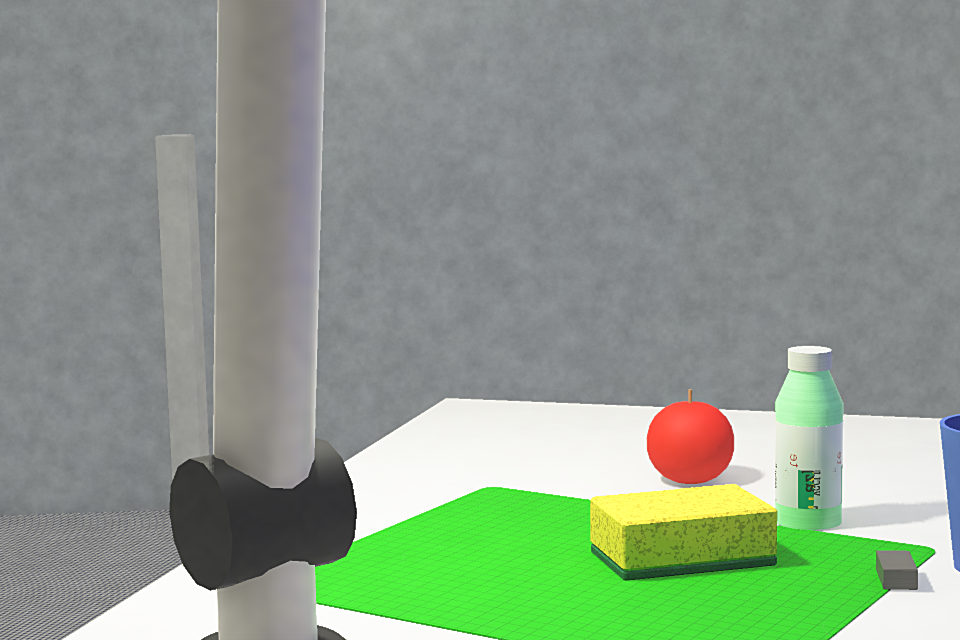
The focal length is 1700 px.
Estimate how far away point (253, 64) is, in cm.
79.1
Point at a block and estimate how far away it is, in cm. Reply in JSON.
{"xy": [896, 570], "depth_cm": 105.7}
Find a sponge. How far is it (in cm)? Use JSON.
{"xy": [683, 531], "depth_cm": 109.3}
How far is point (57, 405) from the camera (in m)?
4.530
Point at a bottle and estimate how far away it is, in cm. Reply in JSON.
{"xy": [809, 443], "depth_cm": 118.5}
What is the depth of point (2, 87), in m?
4.395
